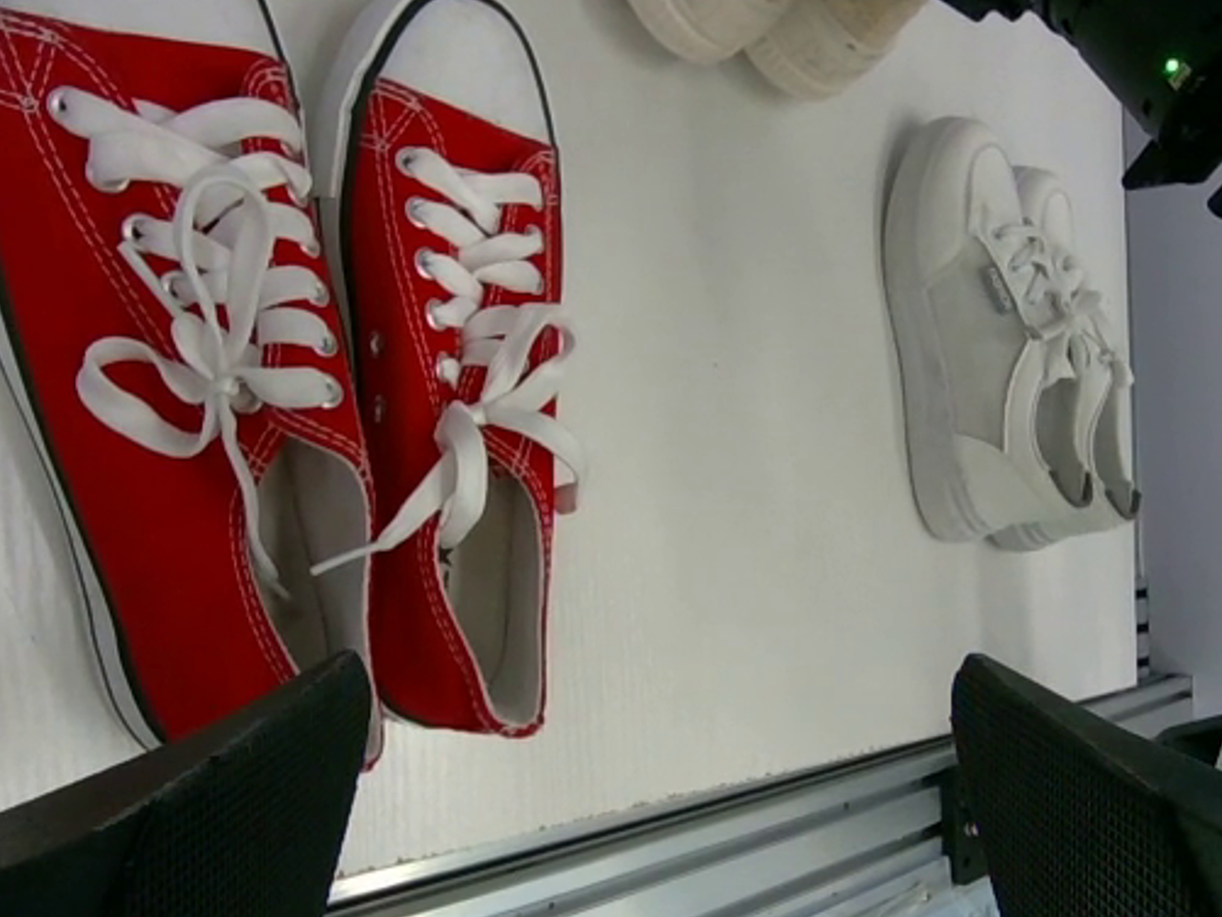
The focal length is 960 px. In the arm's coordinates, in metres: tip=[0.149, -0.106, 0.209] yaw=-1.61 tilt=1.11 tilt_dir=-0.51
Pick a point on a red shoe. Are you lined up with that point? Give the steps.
Red shoe: pixel (123, 135)
Going straight down, the gripper lands at: (286, 642)
Error right in the picture: about -0.045 m
Error up in the picture: about 0.126 m
Picture right, in the arm's axes = (cos(yaw), sin(yaw)) = (cos(-1.61), sin(-1.61)) = (-0.039, -0.999)
Picture up, in the arm's axes = (-sin(yaw), cos(yaw)) = (0.999, -0.039)
Move = error right * picture right + error up * picture up = -0.045 * (-0.039, -0.999) + 0.126 * (0.999, -0.039) = (0.128, 0.040) m
New position = tip + move = (0.149, -0.106) + (0.128, 0.040) = (0.277, -0.066) m
Distance to move = sqrt(0.128^2 + 0.040^2) = 0.134 m
Lined up (within 0.02 m)? 0.134 >= 0.02, so no
